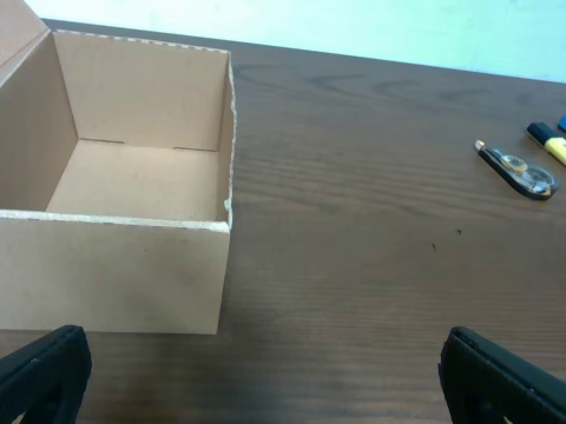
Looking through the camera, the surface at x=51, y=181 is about 287 mm away.
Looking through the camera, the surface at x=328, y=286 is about 283 mm away.
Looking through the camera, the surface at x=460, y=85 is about 601 mm away.
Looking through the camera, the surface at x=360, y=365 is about 244 mm away.
